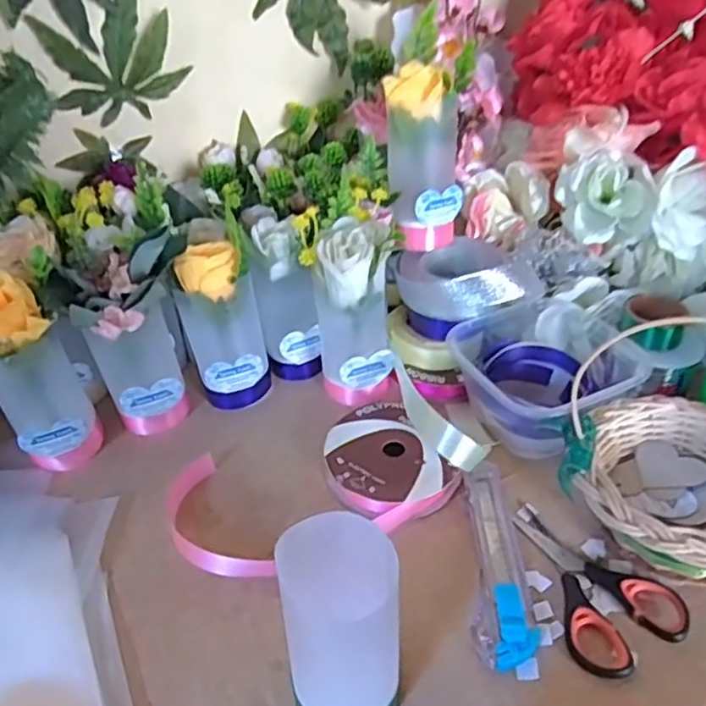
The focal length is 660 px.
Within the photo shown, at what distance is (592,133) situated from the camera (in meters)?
0.511

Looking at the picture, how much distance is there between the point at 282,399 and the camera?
21.13 inches

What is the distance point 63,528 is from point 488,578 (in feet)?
0.906

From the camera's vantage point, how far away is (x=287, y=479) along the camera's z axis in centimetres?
46.7

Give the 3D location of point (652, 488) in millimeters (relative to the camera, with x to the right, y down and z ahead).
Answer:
(188, 85, 416)

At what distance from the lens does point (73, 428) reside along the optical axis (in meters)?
0.470

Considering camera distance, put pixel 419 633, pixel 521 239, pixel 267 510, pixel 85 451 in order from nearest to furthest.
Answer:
pixel 419 633
pixel 267 510
pixel 85 451
pixel 521 239

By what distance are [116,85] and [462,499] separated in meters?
0.411

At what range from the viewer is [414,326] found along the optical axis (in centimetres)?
53.6

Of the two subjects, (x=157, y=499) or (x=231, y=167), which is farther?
(x=231, y=167)

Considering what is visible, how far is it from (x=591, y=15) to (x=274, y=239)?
315mm

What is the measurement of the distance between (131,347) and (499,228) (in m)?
0.323

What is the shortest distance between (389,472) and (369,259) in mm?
144

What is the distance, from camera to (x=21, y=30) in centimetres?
47.4

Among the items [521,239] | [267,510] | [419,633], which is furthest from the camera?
[521,239]

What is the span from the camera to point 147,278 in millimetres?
450

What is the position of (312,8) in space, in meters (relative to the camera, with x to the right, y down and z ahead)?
(-0.033, -0.284, 0.545)

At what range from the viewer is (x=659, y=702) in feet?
1.114

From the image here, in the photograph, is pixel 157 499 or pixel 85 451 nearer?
pixel 157 499

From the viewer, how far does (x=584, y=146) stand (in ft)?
1.702

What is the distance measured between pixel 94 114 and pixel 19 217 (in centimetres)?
11.6

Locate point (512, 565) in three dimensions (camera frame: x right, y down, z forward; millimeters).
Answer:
(96, 128, 397)

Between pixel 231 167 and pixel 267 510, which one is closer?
pixel 267 510
